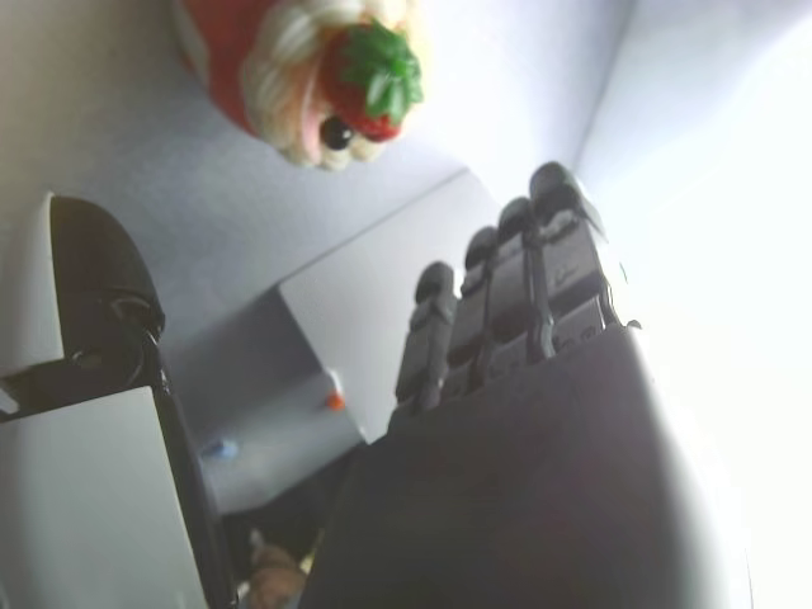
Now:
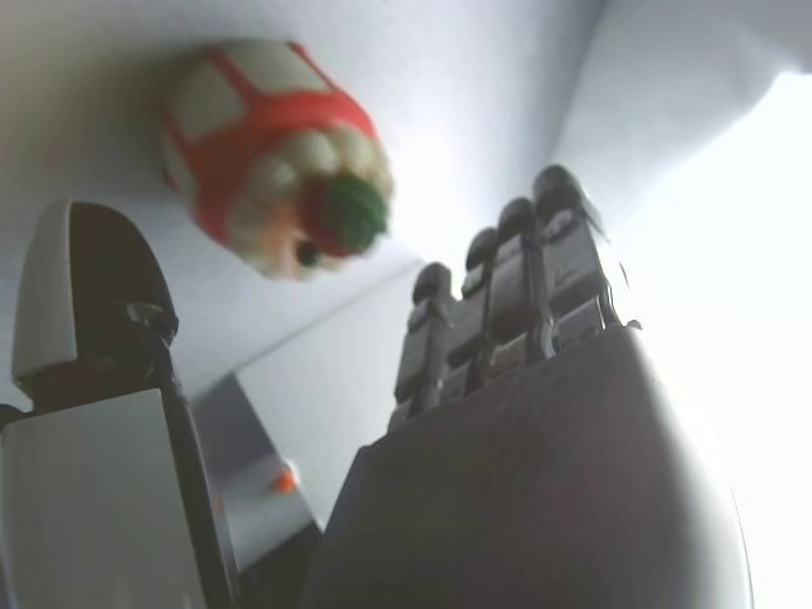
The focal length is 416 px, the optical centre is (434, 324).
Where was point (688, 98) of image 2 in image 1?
out of view
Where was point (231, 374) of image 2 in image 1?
[274, 287]
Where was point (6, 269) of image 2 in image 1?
[33, 160]
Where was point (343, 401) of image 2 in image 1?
[383, 317]
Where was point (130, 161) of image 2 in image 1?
[141, 33]
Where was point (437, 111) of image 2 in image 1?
out of view
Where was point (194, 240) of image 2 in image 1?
[220, 133]
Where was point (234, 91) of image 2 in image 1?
out of view
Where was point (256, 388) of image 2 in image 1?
[298, 302]
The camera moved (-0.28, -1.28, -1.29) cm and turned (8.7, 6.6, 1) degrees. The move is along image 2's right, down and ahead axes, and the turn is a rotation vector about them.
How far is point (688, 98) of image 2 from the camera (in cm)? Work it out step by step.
Same point in image 1: out of view, so can't triangulate
Depth by eye ≈ 19.0 cm
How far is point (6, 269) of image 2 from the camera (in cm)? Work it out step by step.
Same point in image 1: (33, 160)
Lens distortion: too large to triangulate
Depth by eye ≈ 12.9 cm
